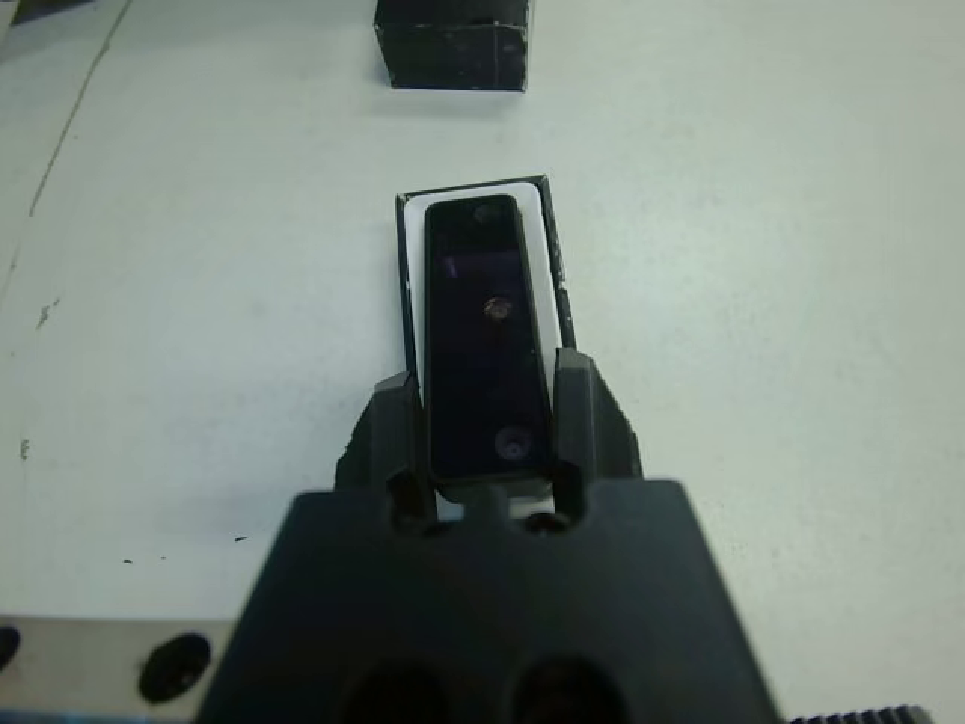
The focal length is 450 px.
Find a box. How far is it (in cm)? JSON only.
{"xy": [441, 44], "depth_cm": 16.4}
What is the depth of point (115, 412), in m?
0.153
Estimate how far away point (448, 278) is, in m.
0.133
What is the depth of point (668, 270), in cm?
16.0
